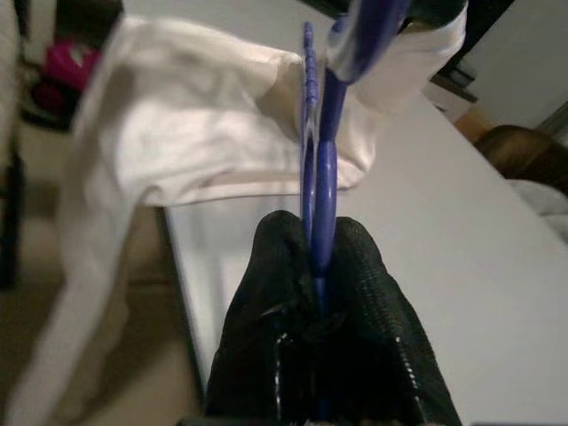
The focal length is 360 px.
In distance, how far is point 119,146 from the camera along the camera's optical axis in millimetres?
227

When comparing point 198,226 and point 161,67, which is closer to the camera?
point 198,226

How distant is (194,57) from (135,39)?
54 millimetres

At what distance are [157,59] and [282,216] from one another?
11.29 inches

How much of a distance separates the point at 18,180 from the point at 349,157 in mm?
914

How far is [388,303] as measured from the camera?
0.206ft

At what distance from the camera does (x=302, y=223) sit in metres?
0.085

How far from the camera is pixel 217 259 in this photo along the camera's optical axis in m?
0.197

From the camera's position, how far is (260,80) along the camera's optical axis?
1.258 feet

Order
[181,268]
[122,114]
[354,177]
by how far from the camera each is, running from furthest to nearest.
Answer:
[354,177]
[122,114]
[181,268]

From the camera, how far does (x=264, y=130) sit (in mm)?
315

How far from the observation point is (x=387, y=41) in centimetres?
6.1

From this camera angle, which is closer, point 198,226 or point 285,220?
point 285,220

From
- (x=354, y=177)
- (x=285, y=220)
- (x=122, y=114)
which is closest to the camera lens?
(x=285, y=220)

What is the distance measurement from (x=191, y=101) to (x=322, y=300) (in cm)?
25.8

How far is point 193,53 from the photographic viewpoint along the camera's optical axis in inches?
13.57

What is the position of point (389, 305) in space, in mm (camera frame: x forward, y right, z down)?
(63, 19, 17)

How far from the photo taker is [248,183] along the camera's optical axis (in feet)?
0.855

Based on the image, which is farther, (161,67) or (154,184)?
(161,67)

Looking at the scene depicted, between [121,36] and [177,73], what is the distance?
5.7 cm

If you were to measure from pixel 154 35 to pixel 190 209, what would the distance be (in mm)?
204

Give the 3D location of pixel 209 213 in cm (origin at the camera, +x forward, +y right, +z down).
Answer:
(21.9, -4.5, 0.3)

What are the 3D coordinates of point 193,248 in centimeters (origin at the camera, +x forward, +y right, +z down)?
(19.4, -4.8, 2.1)
